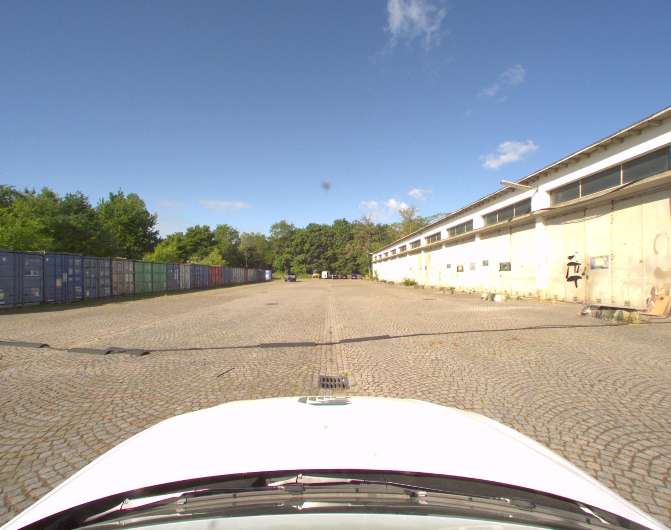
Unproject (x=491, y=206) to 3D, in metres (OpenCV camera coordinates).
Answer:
(9.03, -3.32, 19.18)

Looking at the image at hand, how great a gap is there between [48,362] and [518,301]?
15553 millimetres

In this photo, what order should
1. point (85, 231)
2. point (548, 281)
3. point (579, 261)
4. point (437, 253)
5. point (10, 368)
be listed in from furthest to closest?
point (85, 231), point (437, 253), point (548, 281), point (579, 261), point (10, 368)

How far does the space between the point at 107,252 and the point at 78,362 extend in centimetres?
5016

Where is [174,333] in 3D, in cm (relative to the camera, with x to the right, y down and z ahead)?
(-428, 181, 818)

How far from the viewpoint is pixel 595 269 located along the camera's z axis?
12.1 meters

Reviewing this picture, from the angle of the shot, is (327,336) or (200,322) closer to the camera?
(327,336)

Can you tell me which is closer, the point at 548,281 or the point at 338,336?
the point at 338,336

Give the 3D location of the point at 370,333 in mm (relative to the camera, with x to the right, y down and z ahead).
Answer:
(864, 1739, 8097)

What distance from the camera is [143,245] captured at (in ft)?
174

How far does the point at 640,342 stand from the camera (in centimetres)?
621

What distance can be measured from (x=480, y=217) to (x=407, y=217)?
53.4 m

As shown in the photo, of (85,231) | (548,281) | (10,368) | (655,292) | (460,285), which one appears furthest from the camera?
(85,231)

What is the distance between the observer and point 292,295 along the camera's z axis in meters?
22.6

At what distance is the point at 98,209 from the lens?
5142 cm

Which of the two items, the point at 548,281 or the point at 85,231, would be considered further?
the point at 85,231

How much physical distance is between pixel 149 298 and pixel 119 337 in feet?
45.2

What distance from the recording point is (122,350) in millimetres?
6158

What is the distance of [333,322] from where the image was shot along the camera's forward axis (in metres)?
10.2

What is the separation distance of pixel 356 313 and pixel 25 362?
935 cm

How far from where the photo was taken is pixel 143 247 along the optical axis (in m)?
55.6

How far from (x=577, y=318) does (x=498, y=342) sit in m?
4.10

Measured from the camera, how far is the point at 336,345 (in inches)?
276
